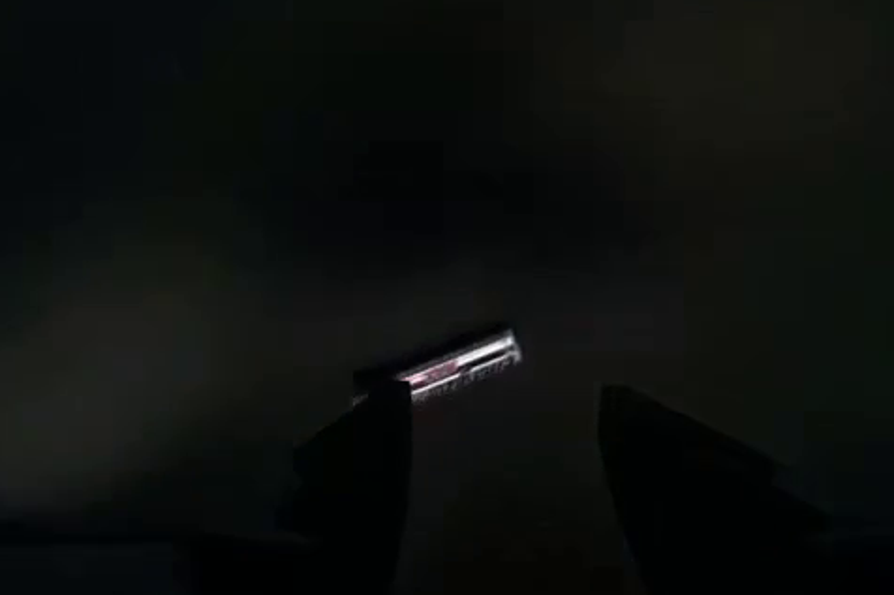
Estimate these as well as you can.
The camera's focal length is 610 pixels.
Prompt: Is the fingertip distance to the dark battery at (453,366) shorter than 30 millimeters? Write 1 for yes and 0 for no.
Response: 0

